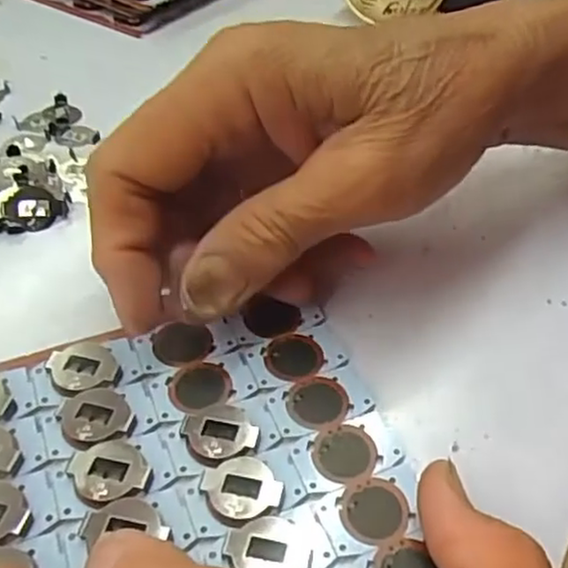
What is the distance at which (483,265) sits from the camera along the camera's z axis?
248mm

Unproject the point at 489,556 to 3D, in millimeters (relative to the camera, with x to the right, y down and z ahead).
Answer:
(46, 61, 151)

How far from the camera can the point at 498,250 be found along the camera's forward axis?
0.253 meters

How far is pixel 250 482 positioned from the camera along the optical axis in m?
0.180

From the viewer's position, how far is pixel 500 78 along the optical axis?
189 mm

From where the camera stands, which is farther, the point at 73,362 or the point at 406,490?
the point at 73,362

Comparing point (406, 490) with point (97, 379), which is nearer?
point (406, 490)

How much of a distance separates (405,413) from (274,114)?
94mm

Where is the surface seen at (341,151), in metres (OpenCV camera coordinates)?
(0.016, -0.036, 0.180)

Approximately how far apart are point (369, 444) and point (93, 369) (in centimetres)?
8.4

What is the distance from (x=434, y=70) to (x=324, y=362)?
9.3 cm

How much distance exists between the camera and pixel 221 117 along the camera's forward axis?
179 millimetres

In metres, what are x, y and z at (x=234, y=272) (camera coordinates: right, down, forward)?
(-0.014, -0.003, 0.194)

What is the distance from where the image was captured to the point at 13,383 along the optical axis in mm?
205

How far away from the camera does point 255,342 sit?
217 mm

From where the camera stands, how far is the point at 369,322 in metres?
0.227

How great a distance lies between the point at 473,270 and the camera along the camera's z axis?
0.806 ft

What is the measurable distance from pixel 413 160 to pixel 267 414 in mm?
83

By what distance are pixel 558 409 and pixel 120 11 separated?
29.9cm
